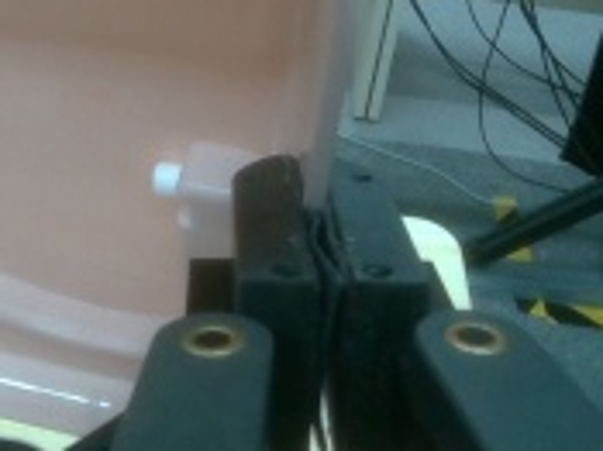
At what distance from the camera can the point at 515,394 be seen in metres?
0.066

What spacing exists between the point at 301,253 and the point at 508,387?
2.7 cm

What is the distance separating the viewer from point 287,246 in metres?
0.085

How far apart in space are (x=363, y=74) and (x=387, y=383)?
5.249 feet

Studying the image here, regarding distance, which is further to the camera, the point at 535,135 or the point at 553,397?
the point at 535,135

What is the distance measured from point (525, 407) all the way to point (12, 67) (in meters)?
0.140

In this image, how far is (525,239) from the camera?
1295 millimetres

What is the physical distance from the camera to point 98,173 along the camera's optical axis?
172mm

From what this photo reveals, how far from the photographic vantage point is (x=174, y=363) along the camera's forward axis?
68mm

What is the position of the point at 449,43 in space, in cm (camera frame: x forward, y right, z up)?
(197.3, 38.3, 48.1)

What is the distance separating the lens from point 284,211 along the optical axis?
3.68 inches

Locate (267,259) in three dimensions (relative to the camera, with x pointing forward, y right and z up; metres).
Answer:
(0.082, -0.004, -0.004)

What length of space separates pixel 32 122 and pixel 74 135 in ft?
0.035

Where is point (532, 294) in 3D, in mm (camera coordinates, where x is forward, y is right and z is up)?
(1319, 386, -114)

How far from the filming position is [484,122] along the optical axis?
171.5 centimetres

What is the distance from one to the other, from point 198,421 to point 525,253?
4.574 feet

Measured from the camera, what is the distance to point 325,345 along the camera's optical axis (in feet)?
0.273

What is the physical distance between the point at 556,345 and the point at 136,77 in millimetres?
1184

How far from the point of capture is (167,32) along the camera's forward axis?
15.7cm
